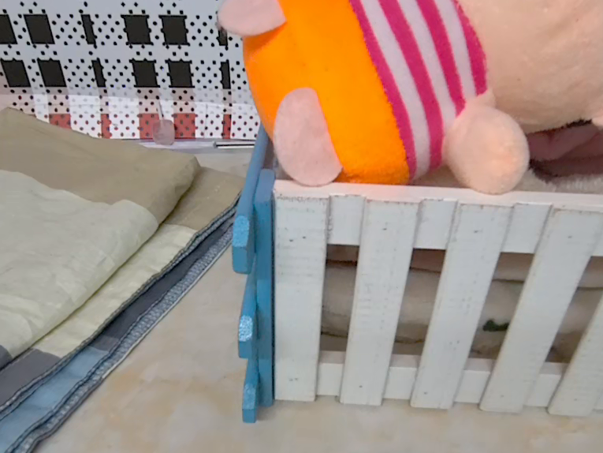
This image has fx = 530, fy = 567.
Prompt: How far is the spot at (x=407, y=220) from where the picture was taken?
Response: By my estimate, the spot at (x=407, y=220) is 192 mm from the camera.

Prompt: Could you estimate how far the spot at (x=73, y=364) is from the camera?
Response: By my estimate, the spot at (x=73, y=364) is 255 mm from the camera.

Prompt: Please report the distance between the lens and the spot at (x=354, y=335).
Response: The camera depth at the spot at (x=354, y=335) is 219 mm.

Prompt: What's the camera's distance to the spot at (x=103, y=210)?
Response: Measured from the camera, the spot at (x=103, y=210) is 330 mm away.

Prompt: distance camera the spot at (x=225, y=382)
Response: By my estimate, the spot at (x=225, y=382) is 255 mm from the camera.

Prompt: Depth check: which is nearer the camera, the spot at (x=188, y=262) or the spot at (x=136, y=71)?
Response: The nearer to the camera, of the spot at (x=188, y=262) and the spot at (x=136, y=71), is the spot at (x=188, y=262).

